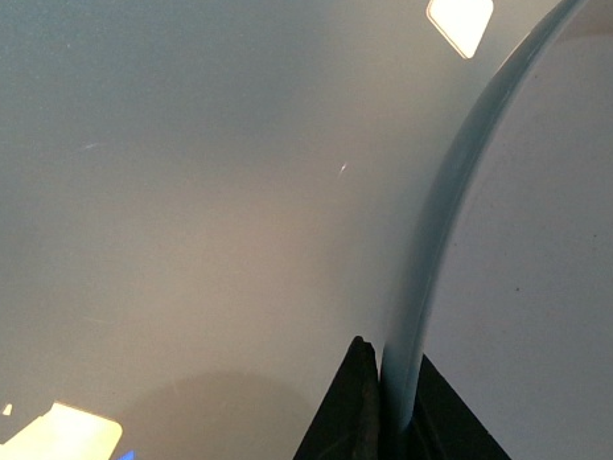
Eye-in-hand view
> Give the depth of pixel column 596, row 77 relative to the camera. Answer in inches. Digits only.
5.1
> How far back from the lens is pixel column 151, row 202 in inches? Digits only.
12.9
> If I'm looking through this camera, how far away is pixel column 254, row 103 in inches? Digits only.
14.4
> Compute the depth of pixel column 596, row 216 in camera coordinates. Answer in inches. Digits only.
5.3
